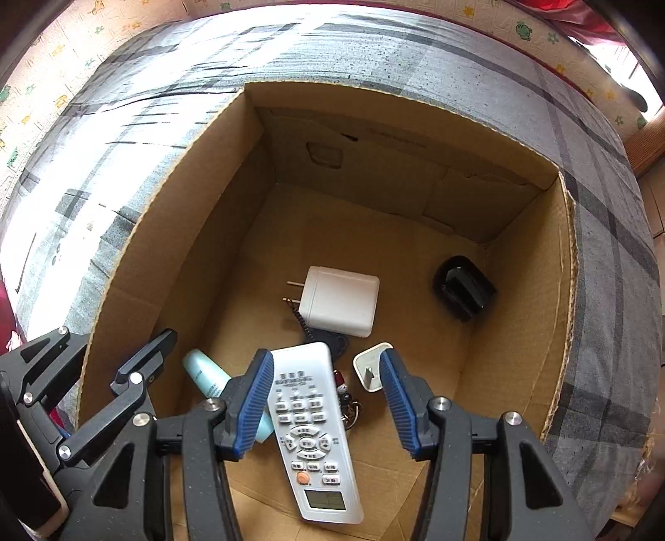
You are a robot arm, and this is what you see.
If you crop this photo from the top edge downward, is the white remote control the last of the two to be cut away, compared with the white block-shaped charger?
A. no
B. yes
B. yes
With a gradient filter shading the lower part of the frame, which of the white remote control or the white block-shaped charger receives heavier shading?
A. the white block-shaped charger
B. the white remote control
B. the white remote control
